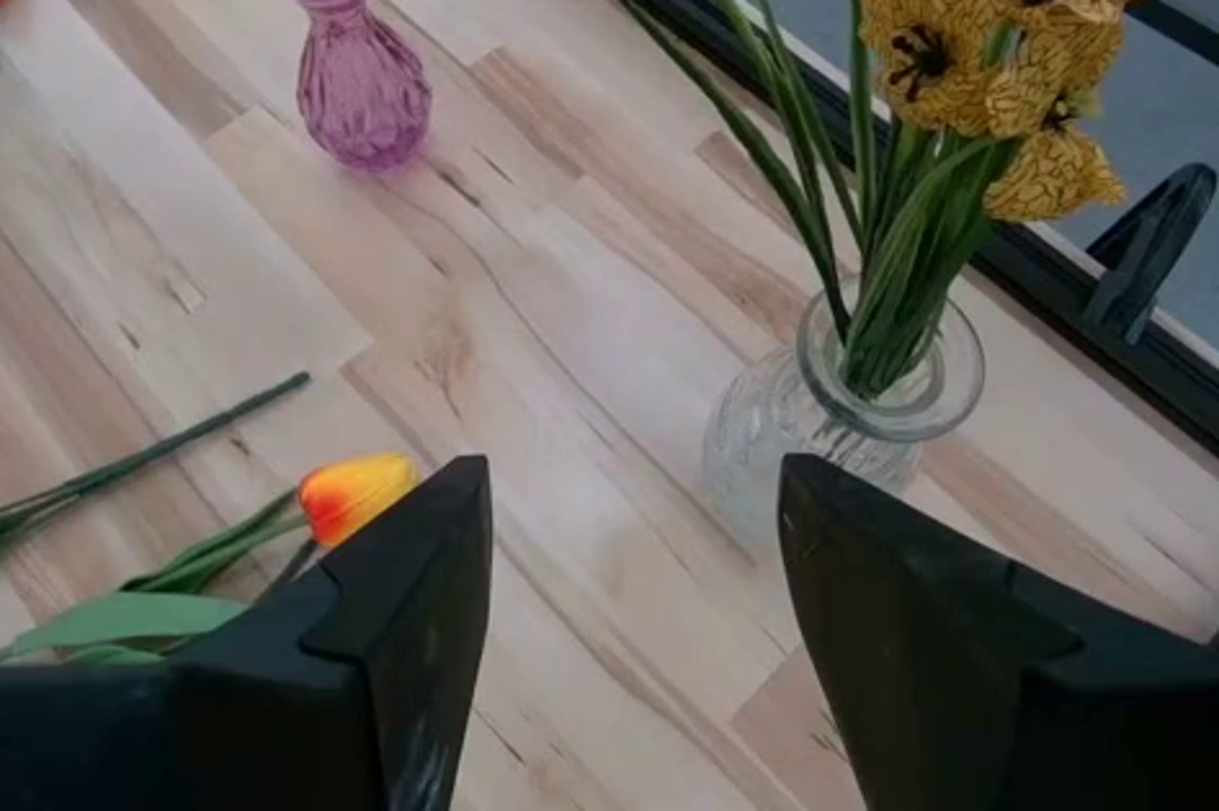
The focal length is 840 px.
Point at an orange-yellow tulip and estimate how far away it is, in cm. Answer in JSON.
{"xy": [349, 490], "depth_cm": 31.9}
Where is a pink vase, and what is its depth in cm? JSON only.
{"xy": [367, 91], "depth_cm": 36.5}
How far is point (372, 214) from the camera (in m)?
0.40
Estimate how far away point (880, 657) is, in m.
0.08
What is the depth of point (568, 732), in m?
0.31
